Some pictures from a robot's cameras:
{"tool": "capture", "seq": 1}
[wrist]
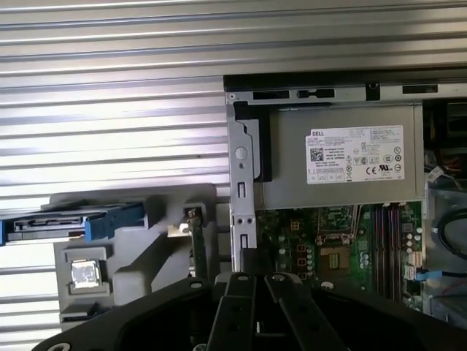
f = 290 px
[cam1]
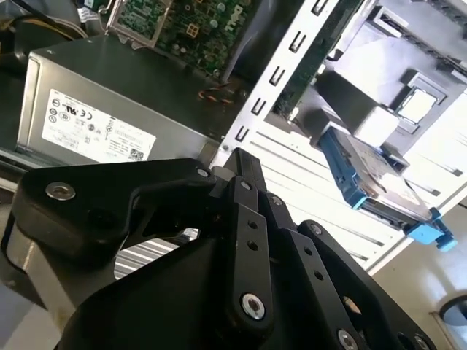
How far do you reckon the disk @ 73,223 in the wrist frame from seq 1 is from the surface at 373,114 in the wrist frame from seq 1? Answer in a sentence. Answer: A string stretched from the disk @ 73,223 in the wrist frame from seq 1 to the surface at 373,114 in the wrist frame from seq 1 would measure 25.1 centimetres.
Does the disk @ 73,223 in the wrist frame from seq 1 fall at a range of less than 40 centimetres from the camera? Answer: Yes.
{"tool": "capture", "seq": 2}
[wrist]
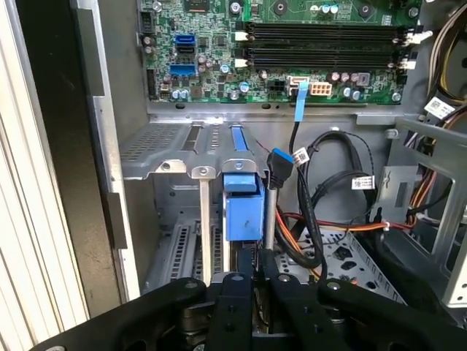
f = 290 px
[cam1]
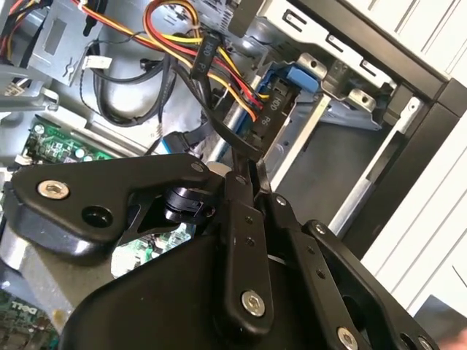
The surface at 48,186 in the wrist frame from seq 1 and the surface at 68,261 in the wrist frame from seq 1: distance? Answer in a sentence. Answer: The distance of the surface at 48,186 in the wrist frame from seq 1 from the surface at 68,261 in the wrist frame from seq 1 is about 10.3 centimetres.
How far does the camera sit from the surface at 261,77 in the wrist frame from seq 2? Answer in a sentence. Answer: The z-distance from the camera to the surface at 261,77 in the wrist frame from seq 2 is 26.4 centimetres.
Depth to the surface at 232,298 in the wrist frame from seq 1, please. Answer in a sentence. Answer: The z-distance from the camera to the surface at 232,298 in the wrist frame from seq 1 is 9.7 centimetres.
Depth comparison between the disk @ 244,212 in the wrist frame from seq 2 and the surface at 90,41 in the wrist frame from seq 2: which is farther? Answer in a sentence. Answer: From the camera's viewpoint, the farther of the disk @ 244,212 in the wrist frame from seq 2 and the surface at 90,41 in the wrist frame from seq 2 is the disk @ 244,212 in the wrist frame from seq 2.
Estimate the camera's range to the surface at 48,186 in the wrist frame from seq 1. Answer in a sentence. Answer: The surface at 48,186 in the wrist frame from seq 1 is at a depth of 37.9 centimetres.
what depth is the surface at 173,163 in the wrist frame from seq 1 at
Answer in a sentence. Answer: The z-distance from the camera to the surface at 173,163 in the wrist frame from seq 1 is 37.9 centimetres.
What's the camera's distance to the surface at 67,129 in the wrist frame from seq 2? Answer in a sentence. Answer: Looking through the camera, the surface at 67,129 in the wrist frame from seq 2 is about 12.2 centimetres away.
